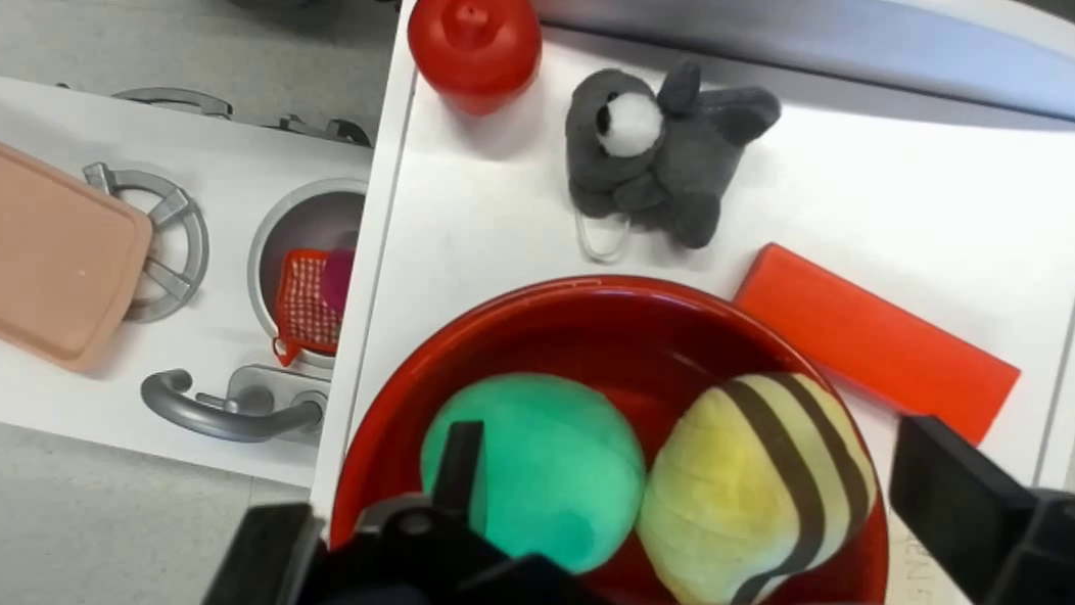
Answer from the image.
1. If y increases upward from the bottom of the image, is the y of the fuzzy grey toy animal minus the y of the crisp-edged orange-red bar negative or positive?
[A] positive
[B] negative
A
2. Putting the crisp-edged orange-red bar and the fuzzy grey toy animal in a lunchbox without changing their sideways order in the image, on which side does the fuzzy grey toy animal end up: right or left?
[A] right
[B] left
B
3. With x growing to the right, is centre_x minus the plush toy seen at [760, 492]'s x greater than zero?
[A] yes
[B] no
B
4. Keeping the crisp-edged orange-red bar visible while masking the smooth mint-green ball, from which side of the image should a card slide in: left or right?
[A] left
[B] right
A
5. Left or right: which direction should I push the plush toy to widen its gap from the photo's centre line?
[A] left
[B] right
B
